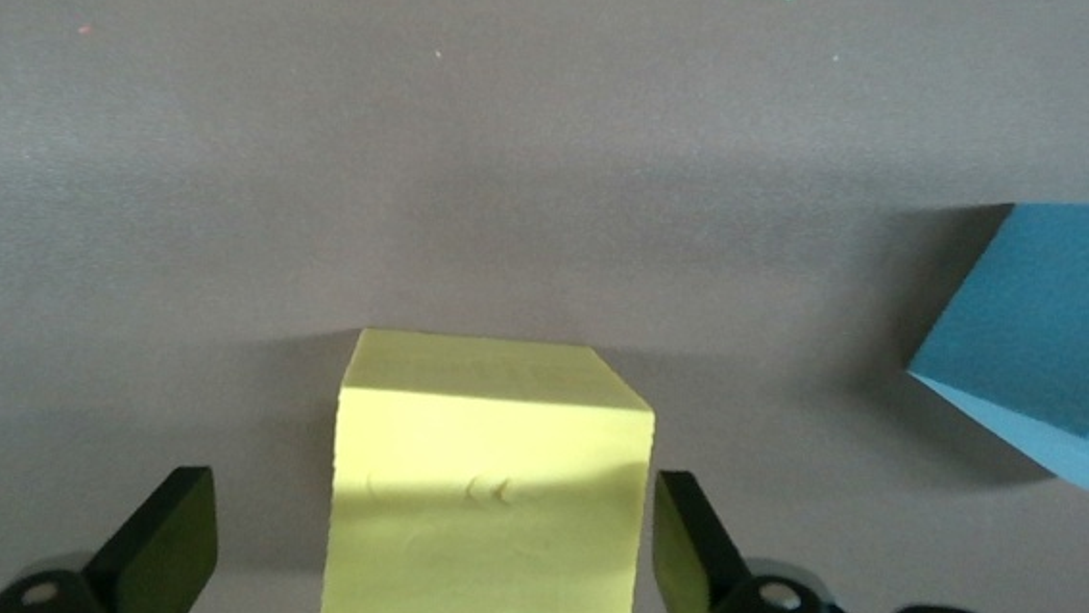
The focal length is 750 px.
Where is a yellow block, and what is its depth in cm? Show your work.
Pixel: (494, 458)
Edge pixels: (332, 505), (640, 531)
Size in pixels = √((640 - 332)² + (531 - 505)²) = 309 px
Actual size ≈ 6.0 cm
Distance = focal length · actual size / size in pixels = 750 · 6.0 / 309 = 14.6 cm
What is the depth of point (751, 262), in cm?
20.7
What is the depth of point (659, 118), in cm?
20.2
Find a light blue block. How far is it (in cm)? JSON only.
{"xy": [1005, 352], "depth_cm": 18.4}
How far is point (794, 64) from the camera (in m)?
0.204
